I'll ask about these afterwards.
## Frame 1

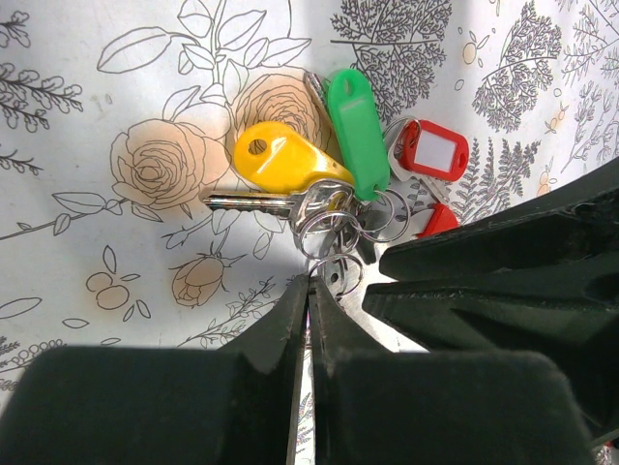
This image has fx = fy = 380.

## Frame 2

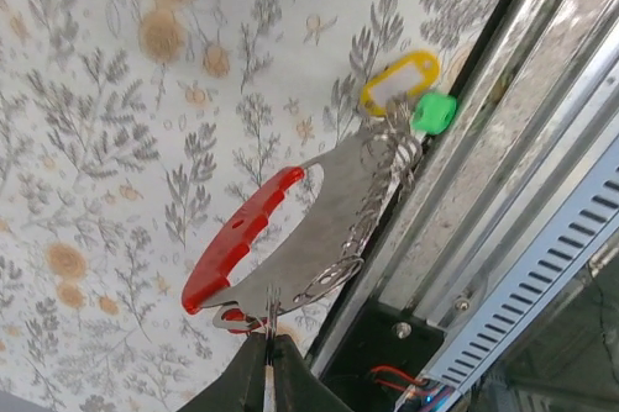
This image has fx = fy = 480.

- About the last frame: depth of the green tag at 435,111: 0.279 m
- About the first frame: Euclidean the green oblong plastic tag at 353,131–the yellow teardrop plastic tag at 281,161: 0.031 m
